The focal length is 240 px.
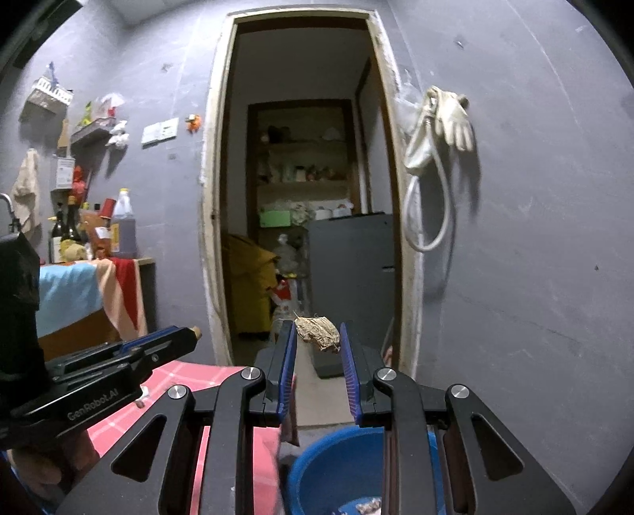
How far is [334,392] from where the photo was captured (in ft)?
3.70

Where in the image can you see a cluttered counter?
(87, 254)

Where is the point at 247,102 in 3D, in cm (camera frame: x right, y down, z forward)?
(-64.1, -154.0, 189.2)

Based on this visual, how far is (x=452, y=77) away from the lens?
0.52 m

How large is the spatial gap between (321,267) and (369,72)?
1510 mm

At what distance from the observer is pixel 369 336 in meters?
1.22

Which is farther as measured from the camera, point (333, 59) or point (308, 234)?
point (333, 59)

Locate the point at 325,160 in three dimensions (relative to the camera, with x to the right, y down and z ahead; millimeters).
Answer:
(101, -919, 2031)

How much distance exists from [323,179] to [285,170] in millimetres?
343

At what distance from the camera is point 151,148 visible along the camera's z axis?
72.6 centimetres

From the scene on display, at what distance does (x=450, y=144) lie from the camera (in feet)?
1.69

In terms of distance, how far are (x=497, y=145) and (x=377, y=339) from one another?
106.9 cm

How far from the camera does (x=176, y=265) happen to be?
0.78 metres

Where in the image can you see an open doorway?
[301, 222]

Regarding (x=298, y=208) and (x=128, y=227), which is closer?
(x=128, y=227)

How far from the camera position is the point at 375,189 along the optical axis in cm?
172.2

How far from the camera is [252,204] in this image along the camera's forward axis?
1.97 meters

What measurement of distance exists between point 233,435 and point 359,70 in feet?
7.11

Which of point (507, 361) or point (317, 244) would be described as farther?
point (317, 244)
